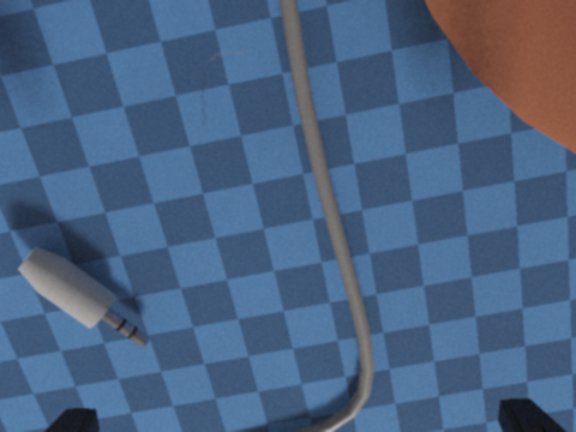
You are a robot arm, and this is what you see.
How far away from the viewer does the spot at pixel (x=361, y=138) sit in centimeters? around 15.5 cm
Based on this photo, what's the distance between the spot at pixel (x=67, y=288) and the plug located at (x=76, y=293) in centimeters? around 0.2 cm
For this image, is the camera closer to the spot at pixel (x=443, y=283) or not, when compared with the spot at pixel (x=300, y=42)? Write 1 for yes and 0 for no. 0
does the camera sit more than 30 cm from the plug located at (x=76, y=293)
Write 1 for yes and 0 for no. 0
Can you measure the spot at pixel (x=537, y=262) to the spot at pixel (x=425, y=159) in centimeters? around 4.1 cm
